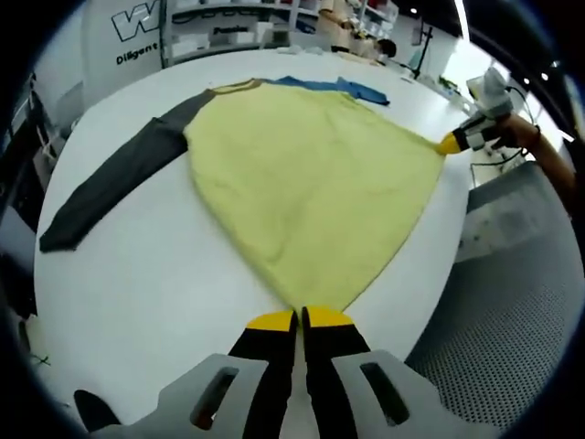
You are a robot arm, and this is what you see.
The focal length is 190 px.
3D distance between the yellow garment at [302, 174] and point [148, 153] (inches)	8.1
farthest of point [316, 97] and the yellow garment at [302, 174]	point [316, 97]
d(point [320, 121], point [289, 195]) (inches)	6.5
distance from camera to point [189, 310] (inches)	4.4
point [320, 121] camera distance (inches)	10.7
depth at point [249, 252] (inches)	5.7
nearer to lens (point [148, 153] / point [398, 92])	point [148, 153]
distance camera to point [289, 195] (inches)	7.1
